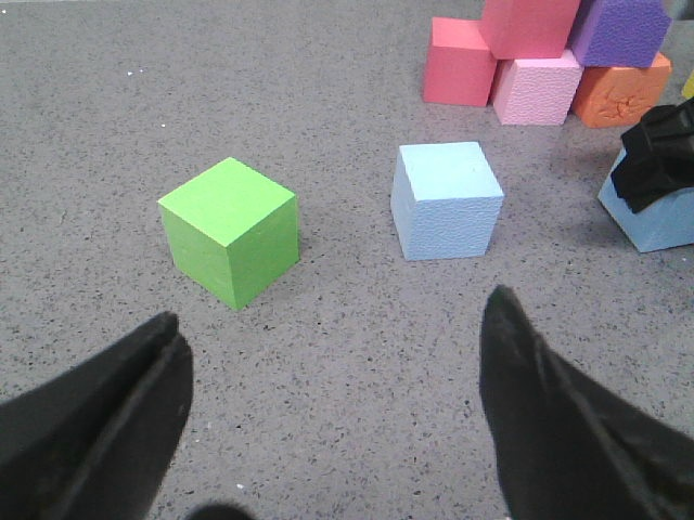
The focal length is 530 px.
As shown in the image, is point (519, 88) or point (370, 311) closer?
point (370, 311)

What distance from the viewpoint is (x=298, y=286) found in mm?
359

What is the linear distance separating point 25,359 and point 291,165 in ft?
0.78

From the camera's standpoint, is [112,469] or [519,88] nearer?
[112,469]

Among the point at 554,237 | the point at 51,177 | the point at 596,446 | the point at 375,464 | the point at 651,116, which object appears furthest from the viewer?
the point at 51,177

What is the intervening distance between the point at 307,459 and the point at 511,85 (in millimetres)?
362

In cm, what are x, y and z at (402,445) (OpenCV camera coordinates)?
(2.9, 11.2, 28.6)

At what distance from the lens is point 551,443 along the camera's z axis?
0.09 metres

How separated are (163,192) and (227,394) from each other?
0.19 meters

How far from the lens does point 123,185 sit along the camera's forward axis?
424 mm

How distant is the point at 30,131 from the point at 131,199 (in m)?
0.14

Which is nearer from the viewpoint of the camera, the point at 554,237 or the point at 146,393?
the point at 146,393

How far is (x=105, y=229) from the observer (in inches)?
15.36

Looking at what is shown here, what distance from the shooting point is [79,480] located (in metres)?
0.07

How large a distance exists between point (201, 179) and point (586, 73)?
36.9 cm

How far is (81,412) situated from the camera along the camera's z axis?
0.239ft

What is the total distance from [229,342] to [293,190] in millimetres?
148

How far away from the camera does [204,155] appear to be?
1.497 ft

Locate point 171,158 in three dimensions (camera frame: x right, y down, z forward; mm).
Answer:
(-149, -65, 451)

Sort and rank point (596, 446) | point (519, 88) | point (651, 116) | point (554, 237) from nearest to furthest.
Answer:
point (596, 446) < point (651, 116) < point (554, 237) < point (519, 88)

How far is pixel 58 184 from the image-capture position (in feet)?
1.39

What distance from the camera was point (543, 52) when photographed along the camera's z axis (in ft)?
1.53

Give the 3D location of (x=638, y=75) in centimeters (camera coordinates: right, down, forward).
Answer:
(25.4, -14.1, 47.0)
